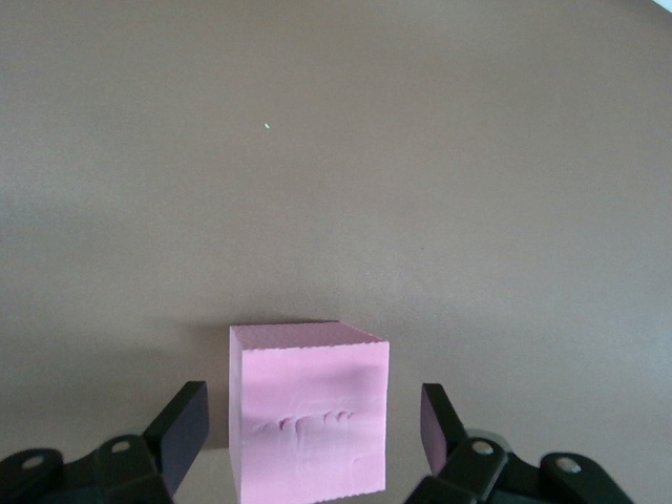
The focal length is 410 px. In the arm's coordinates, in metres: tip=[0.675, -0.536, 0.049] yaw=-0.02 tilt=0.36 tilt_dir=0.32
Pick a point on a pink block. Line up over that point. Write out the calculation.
Pink block: at (309, 410)
Spot straight below the gripper: (313, 410)
Offset right in the image ≈ -0.003 m
Offset up in the image ≈ 0.002 m
Image right, in the arm's axes = (cos(yaw), sin(yaw)) = (cos(-0.02), sin(-0.02)) = (1.000, -0.020)
Image up, in the arm's axes = (-sin(yaw), cos(yaw)) = (0.020, 1.000)
Move = offset right * image right + offset up * image up = -0.003 * (1.000, -0.020) + 0.002 * (0.020, 1.000) = (-0.003, 0.002) m
New position = tip + move = (0.675, -0.536) + (-0.003, 0.002) = (0.672, -0.534) m
Distance to move = sqrt((-0.003)^2 + 0.002^2) = 0.004 m
Lined up before the move (within 0.02 m)? 0.004 < 0.02, so yes
